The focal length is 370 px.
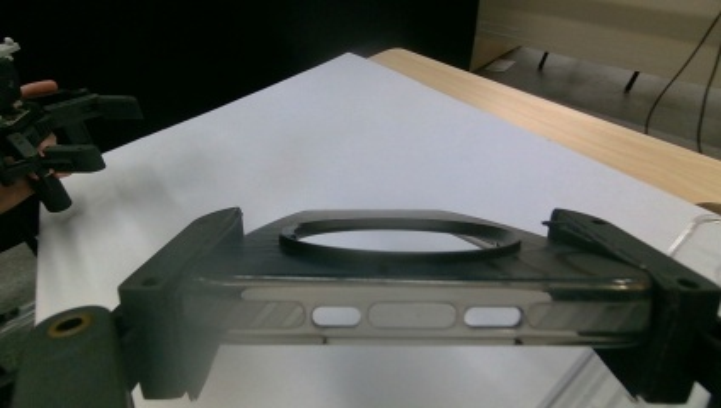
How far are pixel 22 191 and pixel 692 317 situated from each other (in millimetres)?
476

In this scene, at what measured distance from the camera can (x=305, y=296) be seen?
6.4 cm

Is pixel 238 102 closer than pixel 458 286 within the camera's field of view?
No

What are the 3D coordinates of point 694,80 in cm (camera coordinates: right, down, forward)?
(102.9, -37.9, 112.4)

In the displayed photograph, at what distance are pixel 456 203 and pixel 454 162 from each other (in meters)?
0.06

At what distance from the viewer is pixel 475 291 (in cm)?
6.4

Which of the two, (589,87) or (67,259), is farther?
(589,87)

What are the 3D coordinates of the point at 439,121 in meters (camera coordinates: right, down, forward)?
(0.096, -0.099, 0.442)

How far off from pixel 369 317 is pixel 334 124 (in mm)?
430

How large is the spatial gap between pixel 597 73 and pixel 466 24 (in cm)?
89.2

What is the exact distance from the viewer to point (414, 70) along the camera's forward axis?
0.60 meters

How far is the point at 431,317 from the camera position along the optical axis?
0.07 m

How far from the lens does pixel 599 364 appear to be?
8.77 inches

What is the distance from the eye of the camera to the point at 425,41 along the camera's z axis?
1.22 metres

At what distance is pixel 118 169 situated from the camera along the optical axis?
48.2 cm

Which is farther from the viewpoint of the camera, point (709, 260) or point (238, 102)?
point (238, 102)

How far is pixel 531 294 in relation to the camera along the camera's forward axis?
0.205ft

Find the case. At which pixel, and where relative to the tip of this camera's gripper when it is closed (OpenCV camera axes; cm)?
(400,315), offset (-0.2, 1.1, -4.7)
